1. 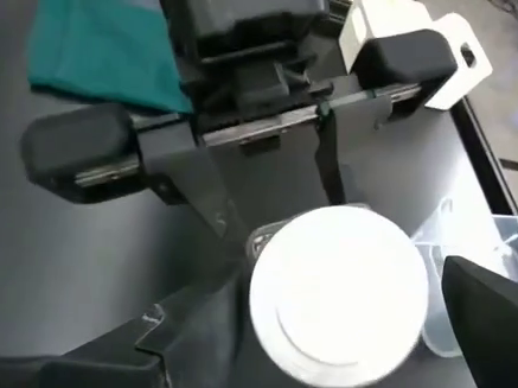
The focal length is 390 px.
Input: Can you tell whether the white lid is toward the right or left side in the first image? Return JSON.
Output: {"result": "right"}
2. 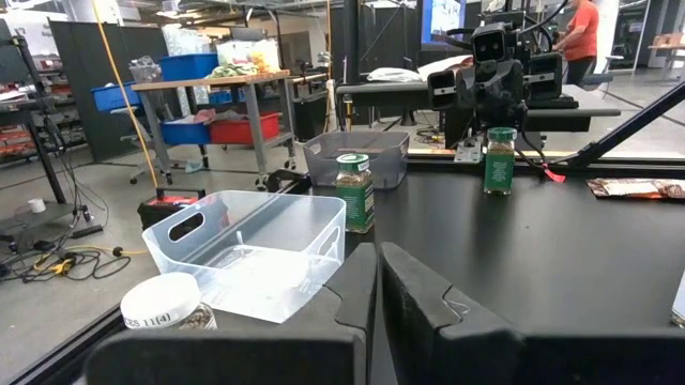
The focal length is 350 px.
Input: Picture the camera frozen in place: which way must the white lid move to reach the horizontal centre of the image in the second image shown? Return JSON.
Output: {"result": "right"}
